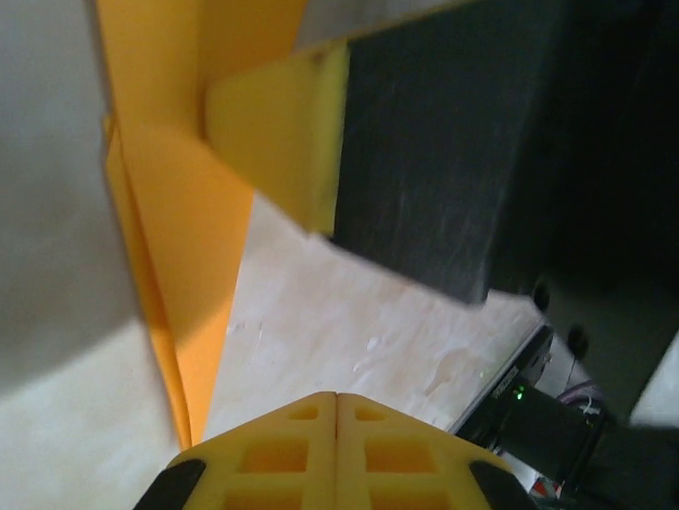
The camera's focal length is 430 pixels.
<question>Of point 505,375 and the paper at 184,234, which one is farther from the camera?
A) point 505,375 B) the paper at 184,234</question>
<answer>A)</answer>
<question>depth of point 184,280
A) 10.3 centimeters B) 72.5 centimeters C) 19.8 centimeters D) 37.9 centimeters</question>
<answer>A)</answer>
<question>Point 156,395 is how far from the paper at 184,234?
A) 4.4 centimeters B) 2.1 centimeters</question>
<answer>A)</answer>
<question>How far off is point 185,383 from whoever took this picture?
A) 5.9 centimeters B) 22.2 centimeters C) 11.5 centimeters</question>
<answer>C)</answer>
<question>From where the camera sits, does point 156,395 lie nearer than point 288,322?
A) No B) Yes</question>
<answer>B)</answer>
